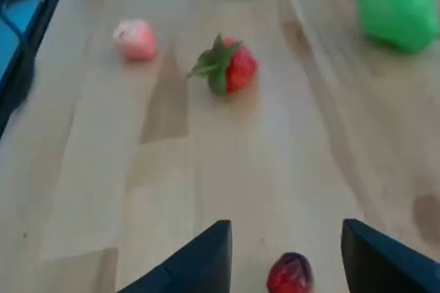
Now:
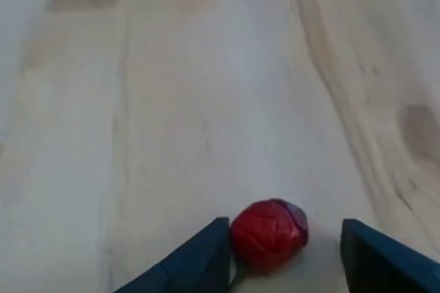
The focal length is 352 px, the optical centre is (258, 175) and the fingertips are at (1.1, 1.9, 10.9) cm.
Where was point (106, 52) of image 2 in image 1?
[185, 171]
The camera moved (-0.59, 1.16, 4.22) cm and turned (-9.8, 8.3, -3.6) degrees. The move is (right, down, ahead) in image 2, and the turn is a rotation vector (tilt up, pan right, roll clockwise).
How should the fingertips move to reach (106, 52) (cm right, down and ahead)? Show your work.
In image 1: (185, 171)
Lens distortion: small
Without the rotation = (185, 171) rotated by (9.8, -8.3, 3.6) degrees = (130, 102)
Disparity in y = 102 - 52 = 50 px
Pixels from centre = 102 - 175 = -73 px
Depth = (focal length × move down - pixels from centre × move ahead) / disparity = (352 × 1.16 - (-73) × 4.22) / 50 = (408.32 - (-308.06)) / 50 = 716.38 / 50 = 14.3 cm
Right of the camera = (x - centre x) × depth / focal length = (106 - 258) × 14.3 / 352 = -6.2 cm
Down from the camera = (y - centre y) × depth / focal length = (52 - 175) × 14.3 / 352 = -5.0 cm
Offset = (right, down, depth) - fingertips = (-6.2, -5.0, 14.3) - (1.1, 1.9, 10.9) = (-7.3, -6.9, 3.4) cm
Between the fingers? no
